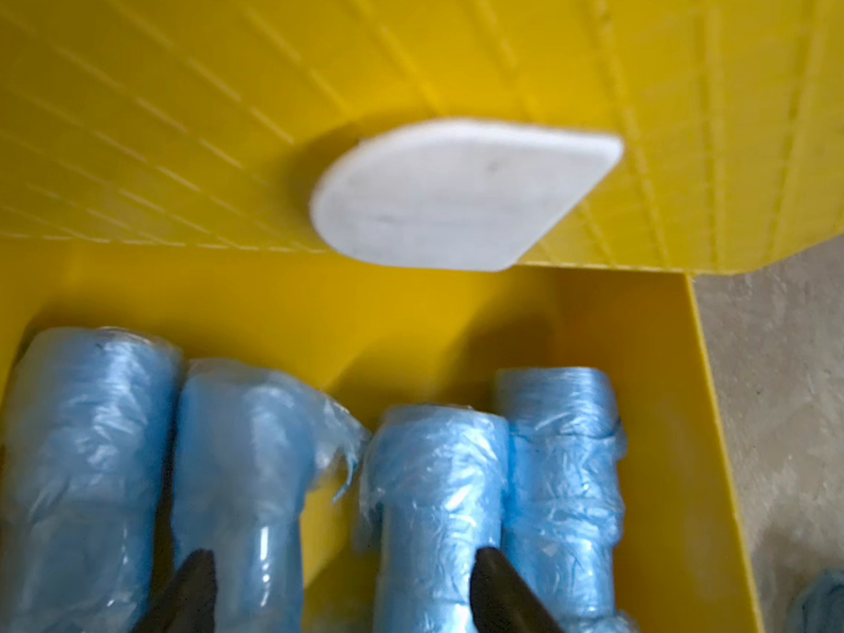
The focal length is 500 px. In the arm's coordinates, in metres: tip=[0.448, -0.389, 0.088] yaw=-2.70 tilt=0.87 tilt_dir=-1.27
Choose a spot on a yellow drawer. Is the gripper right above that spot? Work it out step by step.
Yellow drawer: at (387, 336)
Where the gripper would land: (318, 554)
Gap right in the picture ≈ 0.024 m
Gap up in the picture ≈ 0.065 m
Picture right, in the arm's axes = (cos(yaw), sin(yaw)) = (cos(-2.70), sin(-2.70)) = (-0.904, -0.427)
Picture up, in the arm's axes = (-sin(yaw), cos(yaw)) = (0.427, -0.904)
Move = gap right × picture right + gap up × picture up = 0.024 × (-0.904, -0.427) + 0.065 × (0.427, -0.904) = (0.006, -0.069) m
New position = tip + move = (0.448, -0.389) + (0.006, -0.069) = (0.454, -0.458) m
Length of the move = √(0.006² + (-0.069)²) = 0.069 m
Lined up (within 0.02 m)? 0.069 ≥ 0.02, so no
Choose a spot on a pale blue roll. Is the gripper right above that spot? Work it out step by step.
Pale blue roll: at (86, 425)
Where the gripper would land: (318, 554)
Gap right in the picture ≈ -0.061 m
Gap up in the picture ≈ 0.029 m
Picture right, in the arm's axes = (cos(yaw), sin(yaw)) = (cos(-2.70), sin(-2.70)) = (-0.904, -0.427)
Picture up, in the arm's axes = (-sin(yaw), cos(yaw)) = (0.427, -0.904)
Move = gap right × picture right + gap up × picture up = -0.061 × (-0.904, -0.427) + 0.029 × (0.427, -0.904) = (0.068, 0.000) m
New position = tip + move = (0.448, -0.389) + (0.068, 0.000) = (0.516, -0.389) m
Length of the move = √(0.068² + 0.000²) = 0.068 m
Lined up (within 0.02 m)? 0.068 ≥ 0.02, so no
